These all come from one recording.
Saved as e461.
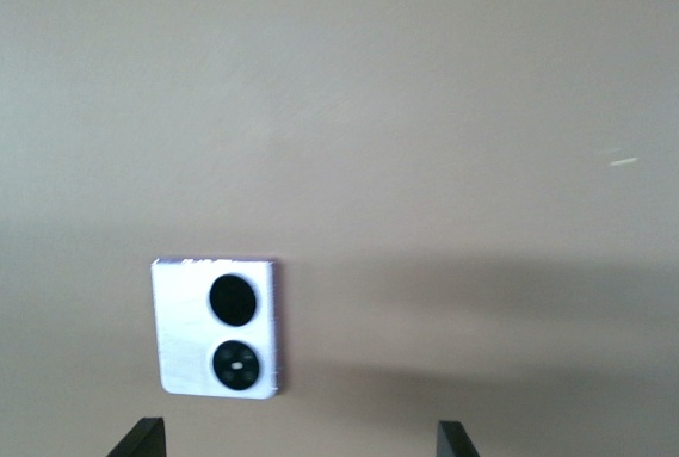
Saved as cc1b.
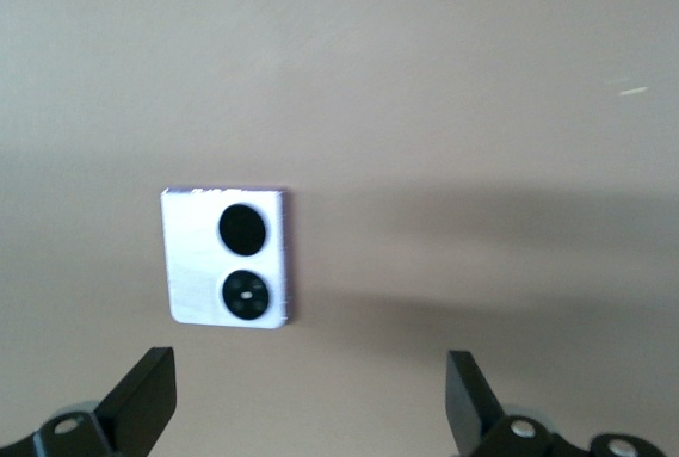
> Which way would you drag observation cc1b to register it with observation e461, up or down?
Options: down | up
down
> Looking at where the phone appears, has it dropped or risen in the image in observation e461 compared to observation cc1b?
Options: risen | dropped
dropped
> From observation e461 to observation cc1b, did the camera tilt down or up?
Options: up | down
down
